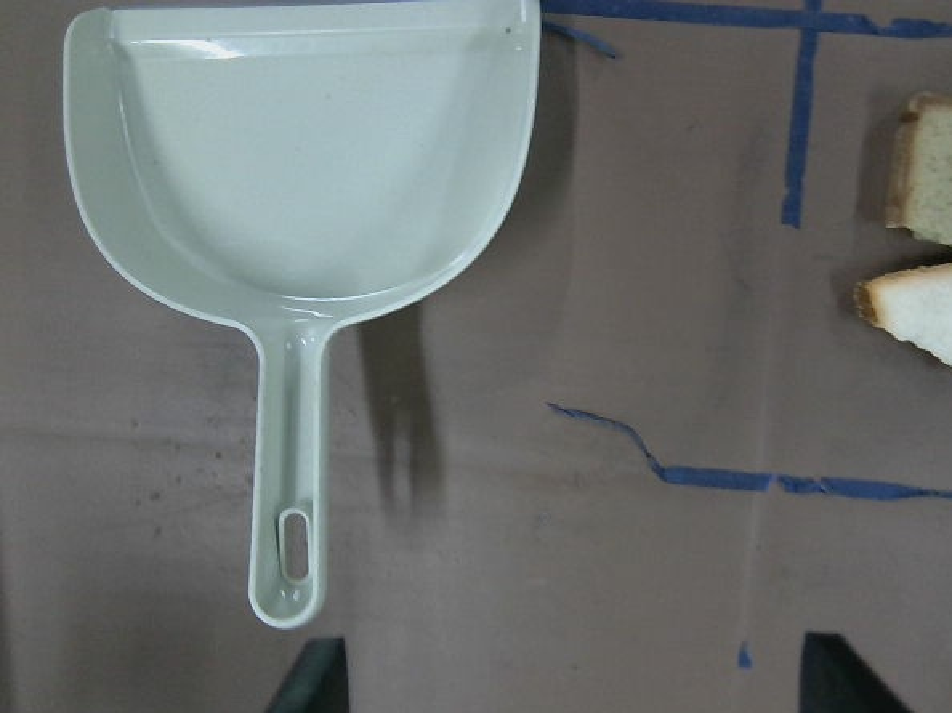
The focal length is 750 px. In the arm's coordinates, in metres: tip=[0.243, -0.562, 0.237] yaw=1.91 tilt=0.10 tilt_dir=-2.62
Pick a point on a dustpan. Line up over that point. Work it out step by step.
Dustpan: at (294, 169)
Where the gripper would land: (549, 487)
Gap right in the picture ≈ -0.129 m
Gap up in the picture ≈ 0.171 m
Picture right, in the arm's axes = (cos(yaw), sin(yaw)) = (cos(1.91), sin(1.91)) = (-0.333, 0.943)
Picture up, in the arm's axes = (-sin(yaw), cos(yaw)) = (-0.943, -0.333)
Move = gap right × picture right + gap up × picture up = -0.129 × (-0.333, 0.943) + 0.171 × (-0.943, -0.333) = (-0.118, -0.179) m
Goal = tip + move = (0.243, -0.562) + (-0.118, -0.179) = (0.125, -0.741) m
Length of the move = √((-0.118)² + (-0.179)²) = 0.214 m
Lined up to begin with (within 0.02 m)? 0.214 ≥ 0.02, so no
